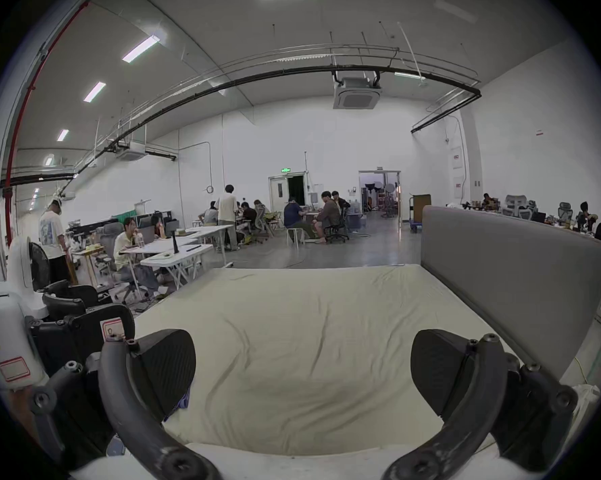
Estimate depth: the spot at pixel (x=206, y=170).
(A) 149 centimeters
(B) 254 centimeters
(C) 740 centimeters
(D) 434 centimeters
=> (C)
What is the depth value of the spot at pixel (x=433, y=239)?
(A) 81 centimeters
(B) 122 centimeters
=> (B)
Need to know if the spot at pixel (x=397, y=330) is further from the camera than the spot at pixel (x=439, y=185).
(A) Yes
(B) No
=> (B)
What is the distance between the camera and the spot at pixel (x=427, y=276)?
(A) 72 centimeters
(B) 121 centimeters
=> (B)
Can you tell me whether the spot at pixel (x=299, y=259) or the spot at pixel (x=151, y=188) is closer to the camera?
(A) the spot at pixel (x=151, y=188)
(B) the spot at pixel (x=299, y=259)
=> (B)
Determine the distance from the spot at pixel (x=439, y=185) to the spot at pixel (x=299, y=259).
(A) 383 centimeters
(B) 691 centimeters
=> (B)
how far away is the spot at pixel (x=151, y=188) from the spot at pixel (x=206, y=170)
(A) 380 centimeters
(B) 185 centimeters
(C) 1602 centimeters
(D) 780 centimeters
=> (A)
